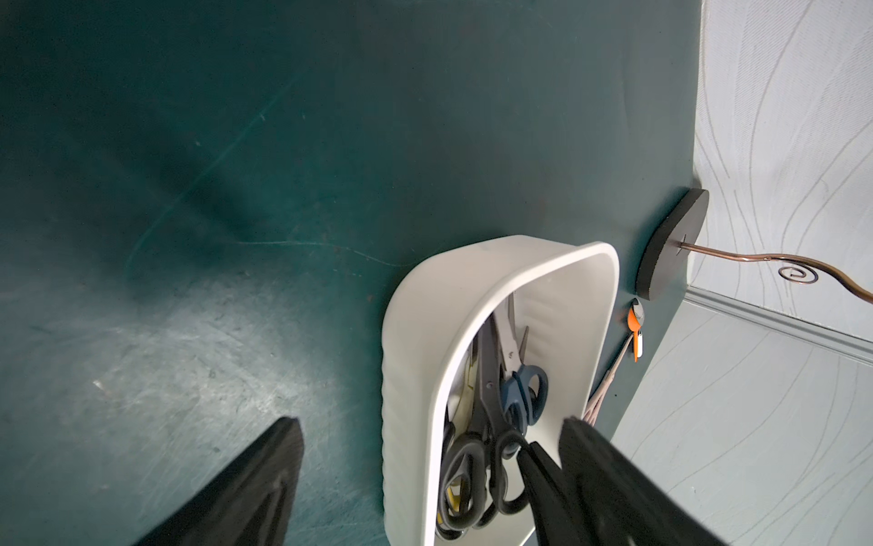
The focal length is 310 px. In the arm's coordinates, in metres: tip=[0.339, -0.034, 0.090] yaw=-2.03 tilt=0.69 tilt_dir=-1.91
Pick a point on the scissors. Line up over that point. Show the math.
Scissors: pixel (474, 453)
Spot straight below the gripper: (332, 325)
Error right in the picture ≈ 0.071 m
Error up in the picture ≈ -0.108 m
Picture right, in the arm's axes = (cos(yaw), sin(yaw)) = (cos(-2.03), sin(-2.03)) = (-0.443, -0.896)
Picture up, in the arm's axes = (-sin(yaw), cos(yaw)) = (0.896, -0.443)
Move = error right × picture right + error up × picture up = 0.071 × (-0.443, -0.896) + (-0.108) × (0.896, -0.443) = (-0.128, -0.016) m
Target = tip + move = (0.339, -0.034) + (-0.128, -0.016) = (0.211, -0.050) m
Distance to move = √((-0.128)² + (-0.016)²) = 0.129 m
Lined up already (within 0.02 m)? 0.129 ≥ 0.02, so no
